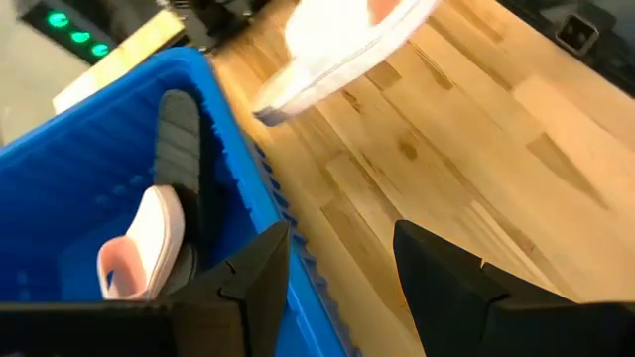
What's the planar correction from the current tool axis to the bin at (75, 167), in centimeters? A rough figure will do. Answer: 33 left / 7 down
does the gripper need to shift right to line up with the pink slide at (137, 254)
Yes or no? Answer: No.
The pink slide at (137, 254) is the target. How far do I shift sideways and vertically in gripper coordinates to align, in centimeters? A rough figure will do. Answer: 25 left / 17 down
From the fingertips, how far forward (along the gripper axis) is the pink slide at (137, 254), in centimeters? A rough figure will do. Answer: 26
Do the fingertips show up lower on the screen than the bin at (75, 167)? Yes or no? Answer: Yes.
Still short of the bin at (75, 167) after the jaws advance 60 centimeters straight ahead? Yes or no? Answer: No.
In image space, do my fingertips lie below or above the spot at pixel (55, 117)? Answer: Below.
